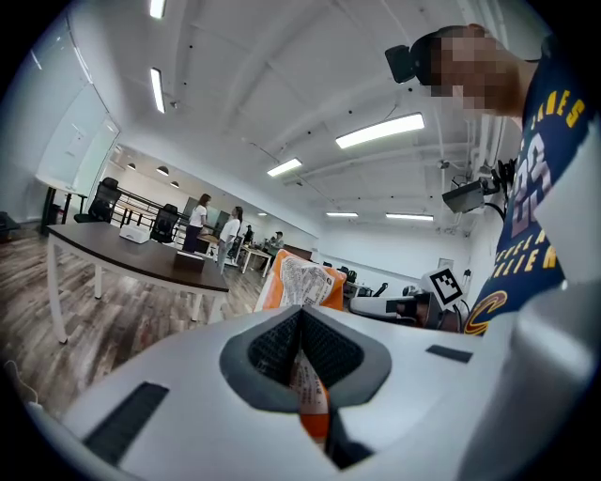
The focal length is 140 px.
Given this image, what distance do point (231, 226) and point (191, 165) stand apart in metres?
2.420

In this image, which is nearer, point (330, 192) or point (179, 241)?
point (179, 241)

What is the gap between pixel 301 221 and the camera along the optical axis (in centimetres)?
592.3

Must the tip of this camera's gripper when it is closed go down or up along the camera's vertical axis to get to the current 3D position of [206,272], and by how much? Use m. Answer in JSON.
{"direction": "down", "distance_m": 0.204}

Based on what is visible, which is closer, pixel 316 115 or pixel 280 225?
pixel 316 115

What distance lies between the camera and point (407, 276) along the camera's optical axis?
375.7cm

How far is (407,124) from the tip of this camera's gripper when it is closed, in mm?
2107

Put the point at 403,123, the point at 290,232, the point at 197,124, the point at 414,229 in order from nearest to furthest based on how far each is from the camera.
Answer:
the point at 403,123, the point at 197,124, the point at 414,229, the point at 290,232

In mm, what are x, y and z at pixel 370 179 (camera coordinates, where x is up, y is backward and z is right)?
(1501, -3295, 1822)

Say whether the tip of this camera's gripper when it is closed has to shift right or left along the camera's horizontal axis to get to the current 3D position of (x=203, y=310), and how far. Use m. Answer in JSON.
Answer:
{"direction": "left", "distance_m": 1.266}

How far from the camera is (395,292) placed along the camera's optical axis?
151.16 inches

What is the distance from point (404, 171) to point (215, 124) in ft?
16.245

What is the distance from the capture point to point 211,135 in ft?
10.660

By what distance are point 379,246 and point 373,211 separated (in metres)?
1.262

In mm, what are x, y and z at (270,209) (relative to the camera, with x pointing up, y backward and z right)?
(1004, -4972, -1042)

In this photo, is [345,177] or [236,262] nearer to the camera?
[345,177]

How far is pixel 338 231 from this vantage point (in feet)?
19.757

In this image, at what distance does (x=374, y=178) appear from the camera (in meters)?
3.209

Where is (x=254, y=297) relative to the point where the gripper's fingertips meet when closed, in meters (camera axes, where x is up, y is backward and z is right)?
(-1.130, -2.511, -0.900)

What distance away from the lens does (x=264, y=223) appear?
6.932 meters

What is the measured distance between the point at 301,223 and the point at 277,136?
11.480 ft

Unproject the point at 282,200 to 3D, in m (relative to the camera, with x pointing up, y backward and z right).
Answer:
(1.417, -5.244, -0.673)

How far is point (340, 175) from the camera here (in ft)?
11.850

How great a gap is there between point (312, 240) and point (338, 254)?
132.5 cm

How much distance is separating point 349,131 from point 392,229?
11.926 ft

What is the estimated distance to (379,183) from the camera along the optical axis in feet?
10.721

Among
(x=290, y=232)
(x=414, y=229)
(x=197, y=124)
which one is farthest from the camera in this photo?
(x=290, y=232)
